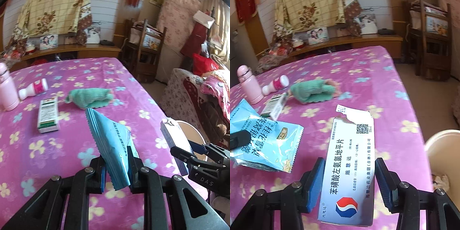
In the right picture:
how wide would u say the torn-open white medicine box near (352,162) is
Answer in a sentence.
The real width of the torn-open white medicine box near (352,162) is roughly 4.4 cm.
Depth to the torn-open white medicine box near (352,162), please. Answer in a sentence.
Measured from the camera, the torn-open white medicine box near (352,162) is 10.9 cm away.
